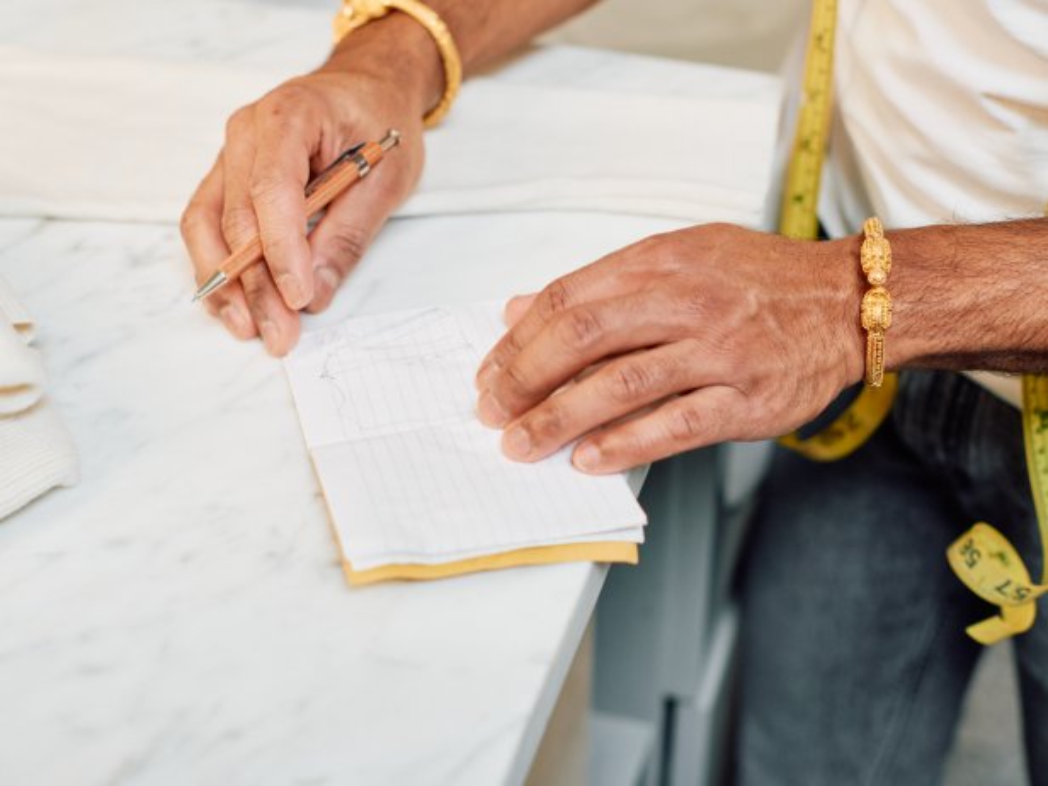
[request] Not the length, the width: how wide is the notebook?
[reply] 10.5 centimetres
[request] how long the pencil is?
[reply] 10.9 centimetres
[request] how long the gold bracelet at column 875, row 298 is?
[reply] 6.5 centimetres
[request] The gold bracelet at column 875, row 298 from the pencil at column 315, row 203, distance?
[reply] 22.8 centimetres
